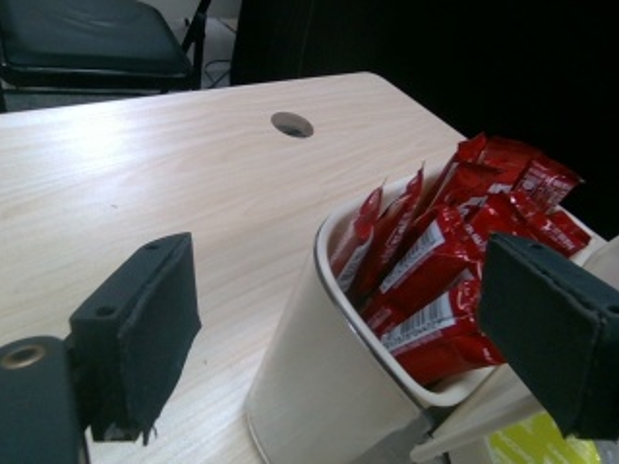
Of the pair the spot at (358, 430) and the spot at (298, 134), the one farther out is the spot at (298, 134).
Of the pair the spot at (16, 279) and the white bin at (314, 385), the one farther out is the spot at (16, 279).
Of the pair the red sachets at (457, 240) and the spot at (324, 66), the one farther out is the spot at (324, 66).
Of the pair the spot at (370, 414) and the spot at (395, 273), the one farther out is the spot at (395, 273).
